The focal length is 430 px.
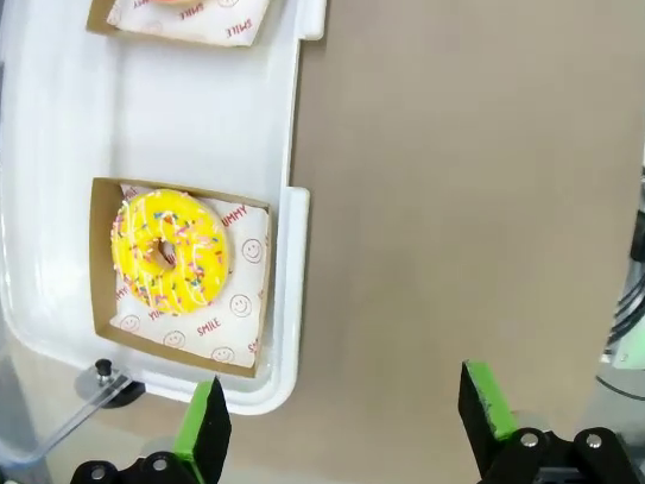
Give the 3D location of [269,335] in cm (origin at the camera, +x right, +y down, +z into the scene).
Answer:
(-4.1, 7.2, 32.1)

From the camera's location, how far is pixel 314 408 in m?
0.34

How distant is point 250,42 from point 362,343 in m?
0.23

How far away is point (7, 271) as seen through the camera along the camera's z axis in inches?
13.63

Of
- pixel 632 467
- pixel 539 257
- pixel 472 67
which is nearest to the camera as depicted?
pixel 632 467

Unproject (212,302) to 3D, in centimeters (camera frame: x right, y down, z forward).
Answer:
(-8.6, 4.7, 32.6)

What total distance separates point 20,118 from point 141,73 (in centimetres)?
14.2

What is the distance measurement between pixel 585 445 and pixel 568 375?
0.27 meters

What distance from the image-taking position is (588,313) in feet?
0.95

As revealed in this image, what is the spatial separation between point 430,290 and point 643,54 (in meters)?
0.26

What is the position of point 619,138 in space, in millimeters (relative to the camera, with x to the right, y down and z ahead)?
(221, -78, 260)

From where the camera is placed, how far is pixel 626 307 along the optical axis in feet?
1.26

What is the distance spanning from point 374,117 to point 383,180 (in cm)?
4.4

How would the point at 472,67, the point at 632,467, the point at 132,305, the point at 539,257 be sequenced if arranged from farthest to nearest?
the point at 132,305 → the point at 539,257 → the point at 472,67 → the point at 632,467

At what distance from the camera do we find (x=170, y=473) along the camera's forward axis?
89 millimetres

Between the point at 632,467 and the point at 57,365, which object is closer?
the point at 632,467

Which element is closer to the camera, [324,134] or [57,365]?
[324,134]

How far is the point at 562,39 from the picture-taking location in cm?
25.2

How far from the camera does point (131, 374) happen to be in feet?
1.08

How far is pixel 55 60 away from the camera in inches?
11.77

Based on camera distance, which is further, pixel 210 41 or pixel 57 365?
pixel 57 365

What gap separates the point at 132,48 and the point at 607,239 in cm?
39.4

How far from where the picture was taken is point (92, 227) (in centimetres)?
29.3
